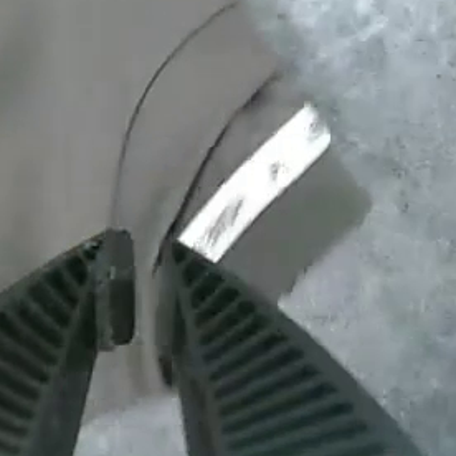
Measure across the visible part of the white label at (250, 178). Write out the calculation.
Physical size ≈ 1.2 cm
Edge pixels: (238, 167), (273, 200)
Apparent size = √((273 - 238)² + (200 - 167)²) = 48 px
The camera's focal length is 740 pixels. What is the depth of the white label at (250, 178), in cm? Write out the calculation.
Depth = focal length · physical size / apparent size = 740 · 1.2 / 48 = 18.5 cm
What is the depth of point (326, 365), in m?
0.099
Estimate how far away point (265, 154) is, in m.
0.191
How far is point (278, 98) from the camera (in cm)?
19.5
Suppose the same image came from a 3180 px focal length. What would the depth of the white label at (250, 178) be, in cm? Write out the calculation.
Depth = focal length · physical size / apparent size = 3180 · 1.2 / 48 = 79.5 cm
